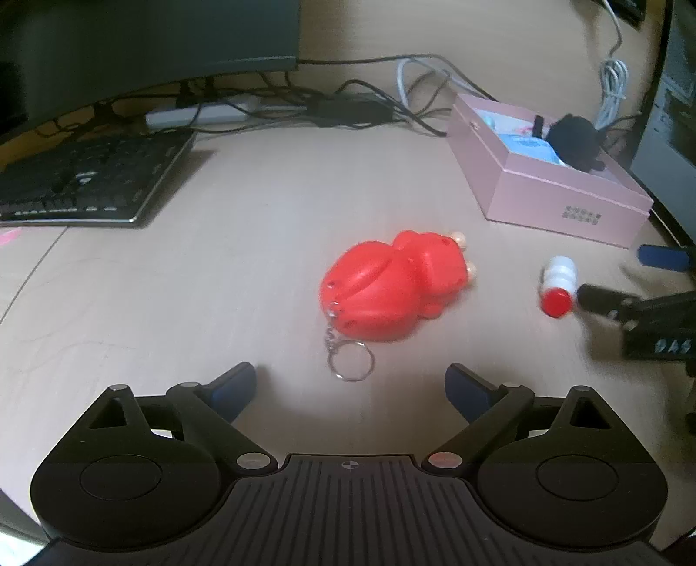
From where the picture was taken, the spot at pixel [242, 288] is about 19.0 centimeters away.
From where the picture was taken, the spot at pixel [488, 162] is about 24.7 centimeters away.
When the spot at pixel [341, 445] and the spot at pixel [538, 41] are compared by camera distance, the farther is the spot at pixel [538, 41].
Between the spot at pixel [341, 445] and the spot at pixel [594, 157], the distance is 38.5 centimeters.
